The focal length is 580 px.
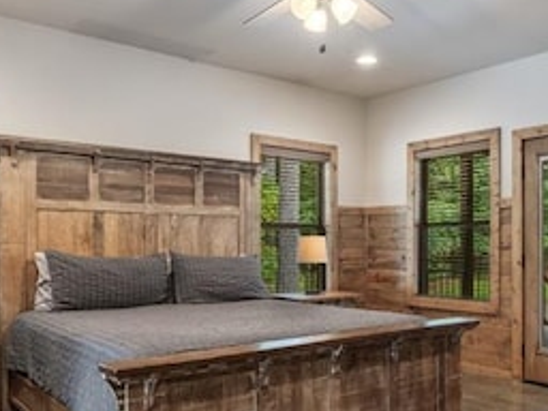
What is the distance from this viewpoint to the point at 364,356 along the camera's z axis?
3107mm

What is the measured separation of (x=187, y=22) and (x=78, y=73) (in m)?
1.03

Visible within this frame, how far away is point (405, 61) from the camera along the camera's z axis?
540cm

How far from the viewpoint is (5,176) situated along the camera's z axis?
14.6ft

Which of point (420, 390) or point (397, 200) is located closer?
point (420, 390)

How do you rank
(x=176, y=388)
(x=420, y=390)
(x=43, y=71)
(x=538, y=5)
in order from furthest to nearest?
(x=43, y=71) > (x=538, y=5) > (x=420, y=390) > (x=176, y=388)

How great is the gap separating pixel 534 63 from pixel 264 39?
241cm

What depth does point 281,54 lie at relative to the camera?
5331 mm

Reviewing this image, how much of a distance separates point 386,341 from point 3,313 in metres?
2.80

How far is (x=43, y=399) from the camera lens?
352 centimetres

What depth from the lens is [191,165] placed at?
527 centimetres

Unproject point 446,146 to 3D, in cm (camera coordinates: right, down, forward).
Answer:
(179, -59, 587)

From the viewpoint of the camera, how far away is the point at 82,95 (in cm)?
498

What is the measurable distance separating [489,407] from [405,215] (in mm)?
2506

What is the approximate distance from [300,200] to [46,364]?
3.58m

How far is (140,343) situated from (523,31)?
3.78 meters

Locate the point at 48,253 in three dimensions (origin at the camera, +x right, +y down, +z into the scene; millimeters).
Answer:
(-1564, 358, 4234)

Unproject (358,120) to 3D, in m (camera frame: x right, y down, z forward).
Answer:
(1.02, -0.96, 6.79)

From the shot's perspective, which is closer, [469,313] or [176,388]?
[176,388]

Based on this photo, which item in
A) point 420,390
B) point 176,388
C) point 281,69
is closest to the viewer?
point 176,388

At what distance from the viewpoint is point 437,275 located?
6003 mm

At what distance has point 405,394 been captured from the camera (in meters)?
3.26

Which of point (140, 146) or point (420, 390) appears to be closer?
point (420, 390)
